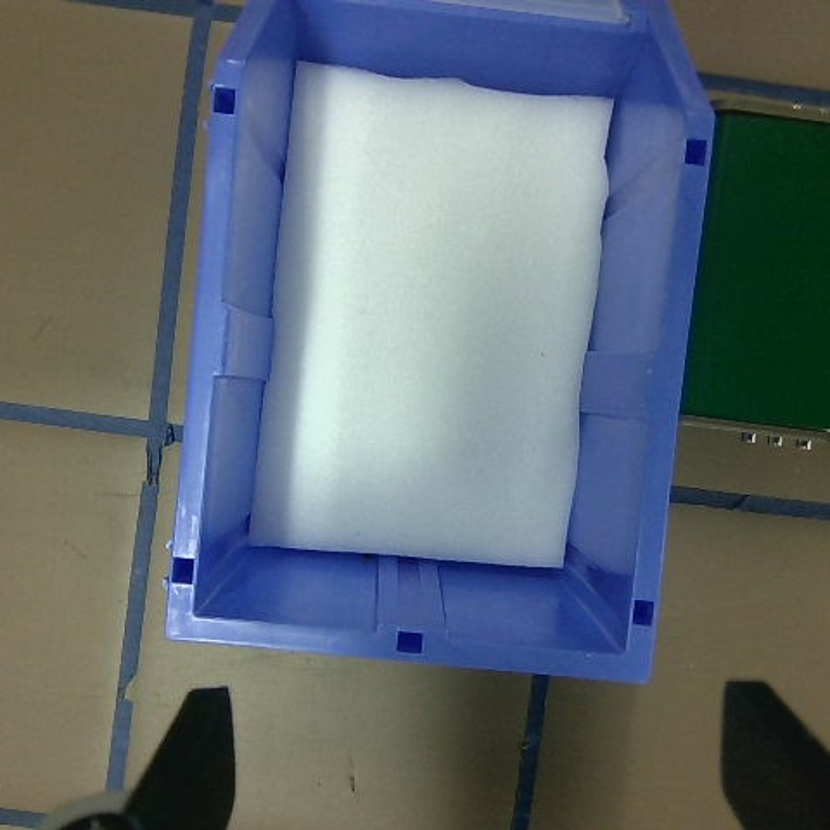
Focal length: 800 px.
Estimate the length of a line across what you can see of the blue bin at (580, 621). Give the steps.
True size ≈ 19.7 cm
Edge pixels: (195, 300), (686, 344)
Size in pixels = √((686 − 195)² + (344 − 300)²) = 493 px
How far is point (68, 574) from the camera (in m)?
0.457
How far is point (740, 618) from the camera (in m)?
0.464
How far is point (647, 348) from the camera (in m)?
0.338
